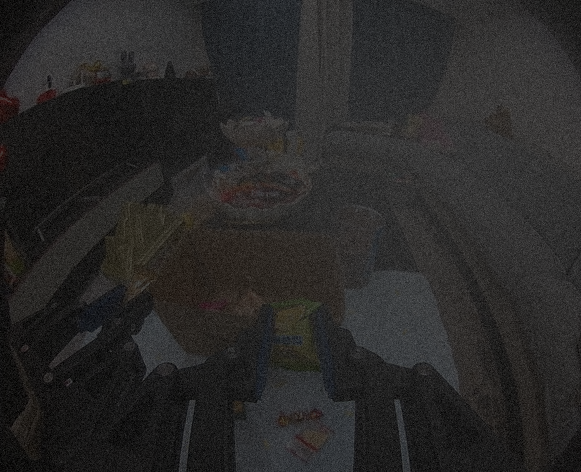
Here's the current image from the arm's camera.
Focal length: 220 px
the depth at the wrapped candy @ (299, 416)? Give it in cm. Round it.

24

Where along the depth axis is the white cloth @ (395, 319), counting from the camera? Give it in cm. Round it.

38

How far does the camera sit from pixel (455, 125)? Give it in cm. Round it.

164

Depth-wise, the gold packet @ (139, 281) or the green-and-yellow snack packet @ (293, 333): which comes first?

green-and-yellow snack packet

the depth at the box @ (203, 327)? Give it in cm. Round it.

24

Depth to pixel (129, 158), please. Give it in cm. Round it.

134

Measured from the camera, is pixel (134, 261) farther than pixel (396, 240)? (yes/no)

no

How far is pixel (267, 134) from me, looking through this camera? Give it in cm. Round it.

53

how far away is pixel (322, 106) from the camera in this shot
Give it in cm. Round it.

211

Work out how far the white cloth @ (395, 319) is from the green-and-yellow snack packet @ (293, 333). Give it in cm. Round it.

35

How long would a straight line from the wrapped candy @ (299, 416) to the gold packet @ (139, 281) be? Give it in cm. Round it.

25

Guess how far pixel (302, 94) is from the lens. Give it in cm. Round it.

204

